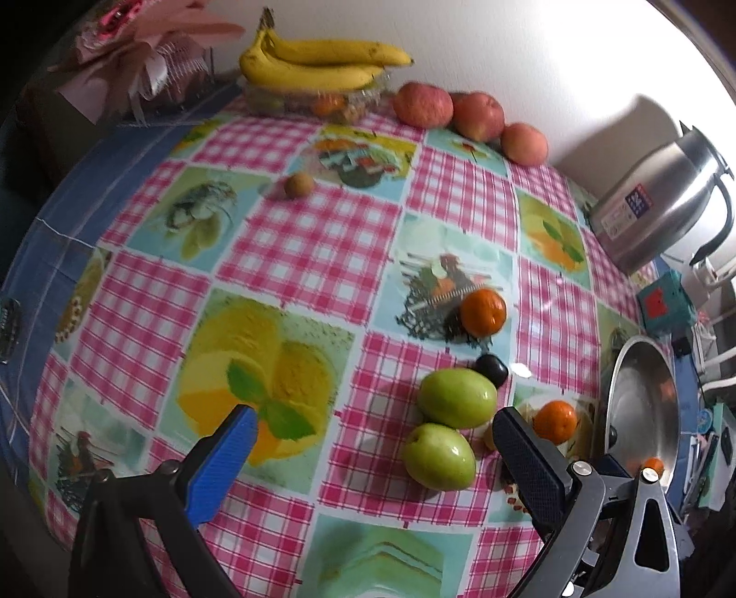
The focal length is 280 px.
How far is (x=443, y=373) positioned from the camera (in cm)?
16.9

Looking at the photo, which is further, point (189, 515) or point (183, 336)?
point (183, 336)

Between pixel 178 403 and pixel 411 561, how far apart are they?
7.70 inches

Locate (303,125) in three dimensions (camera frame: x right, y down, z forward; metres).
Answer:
(-0.084, -0.243, 0.276)

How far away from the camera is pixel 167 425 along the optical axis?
14.9 centimetres

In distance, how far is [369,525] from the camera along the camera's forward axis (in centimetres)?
15.1

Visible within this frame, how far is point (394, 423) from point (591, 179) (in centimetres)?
52.1

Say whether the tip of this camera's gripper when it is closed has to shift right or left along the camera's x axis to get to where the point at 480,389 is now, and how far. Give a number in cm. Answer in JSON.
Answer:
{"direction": "right", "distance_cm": 6.7}

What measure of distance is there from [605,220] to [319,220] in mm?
397

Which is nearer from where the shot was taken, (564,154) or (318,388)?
(318,388)

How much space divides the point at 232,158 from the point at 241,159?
0.037ft

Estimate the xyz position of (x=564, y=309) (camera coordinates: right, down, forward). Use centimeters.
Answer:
(19.8, -1.5, 24.3)

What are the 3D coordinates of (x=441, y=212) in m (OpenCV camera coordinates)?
(0.066, -0.108, 0.253)

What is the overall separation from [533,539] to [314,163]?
0.408 metres

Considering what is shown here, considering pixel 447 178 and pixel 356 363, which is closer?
pixel 356 363

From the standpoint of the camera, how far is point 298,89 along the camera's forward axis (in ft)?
0.771

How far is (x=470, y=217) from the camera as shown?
257 mm

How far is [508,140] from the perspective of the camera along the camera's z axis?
305mm

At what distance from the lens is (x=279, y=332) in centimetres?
18.8

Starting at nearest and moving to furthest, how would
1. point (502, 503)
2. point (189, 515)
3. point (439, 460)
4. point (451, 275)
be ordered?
point (189, 515) < point (439, 460) < point (502, 503) < point (451, 275)

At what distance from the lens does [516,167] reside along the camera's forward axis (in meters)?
0.325

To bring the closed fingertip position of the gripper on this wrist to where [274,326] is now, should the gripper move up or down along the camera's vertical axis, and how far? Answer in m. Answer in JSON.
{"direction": "up", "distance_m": 0.033}

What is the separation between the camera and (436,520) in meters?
0.158

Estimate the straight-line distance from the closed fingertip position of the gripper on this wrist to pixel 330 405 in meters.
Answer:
0.057

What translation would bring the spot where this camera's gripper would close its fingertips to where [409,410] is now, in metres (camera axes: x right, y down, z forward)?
(0.025, 0.024, 0.055)

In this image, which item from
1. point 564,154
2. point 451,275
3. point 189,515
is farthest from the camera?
point 564,154

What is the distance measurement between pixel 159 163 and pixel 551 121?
0.555 metres
